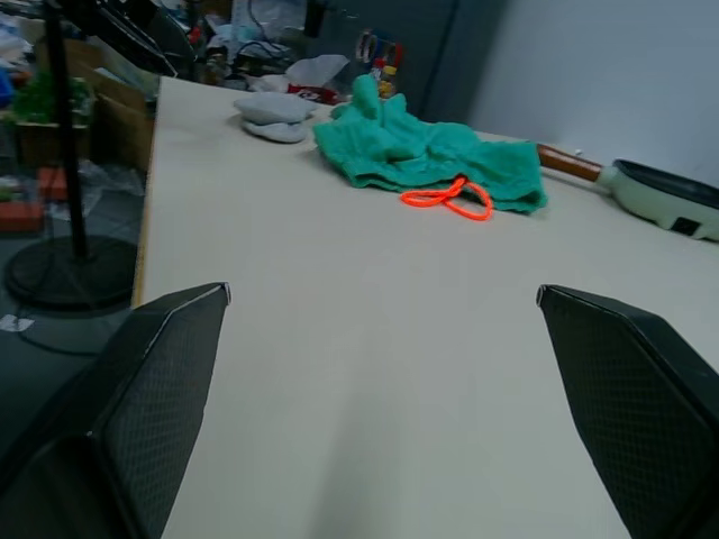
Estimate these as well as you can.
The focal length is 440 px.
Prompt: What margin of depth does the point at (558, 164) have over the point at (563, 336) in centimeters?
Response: Approximately 56.4 centimeters.

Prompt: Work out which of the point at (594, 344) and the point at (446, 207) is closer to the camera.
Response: The point at (594, 344).

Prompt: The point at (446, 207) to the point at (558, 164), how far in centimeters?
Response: Approximately 30.7 centimeters.

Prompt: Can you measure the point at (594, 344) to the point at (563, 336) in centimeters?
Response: Approximately 1.3 centimeters.

